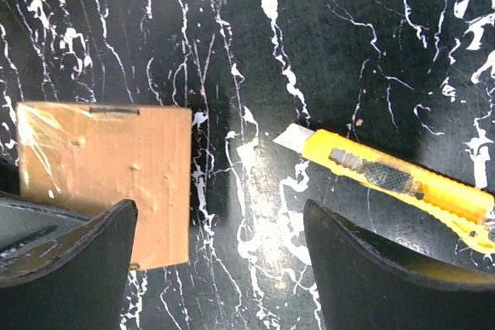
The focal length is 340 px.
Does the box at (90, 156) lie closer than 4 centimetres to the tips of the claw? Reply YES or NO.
NO
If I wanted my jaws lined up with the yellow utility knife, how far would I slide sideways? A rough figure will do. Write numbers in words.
fourteen centimetres right
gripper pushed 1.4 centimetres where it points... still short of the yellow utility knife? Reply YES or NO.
YES
